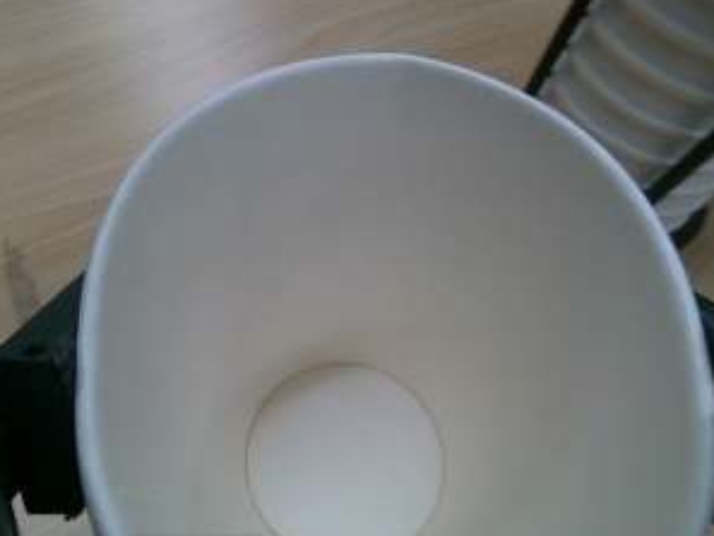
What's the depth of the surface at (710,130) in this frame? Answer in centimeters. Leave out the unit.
18.4
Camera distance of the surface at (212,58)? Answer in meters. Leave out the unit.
0.277
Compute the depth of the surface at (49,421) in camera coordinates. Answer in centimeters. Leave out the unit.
6.4
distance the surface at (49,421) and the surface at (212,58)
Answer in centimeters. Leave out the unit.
25.4
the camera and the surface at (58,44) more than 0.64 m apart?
nope
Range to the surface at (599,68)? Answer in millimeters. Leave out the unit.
197
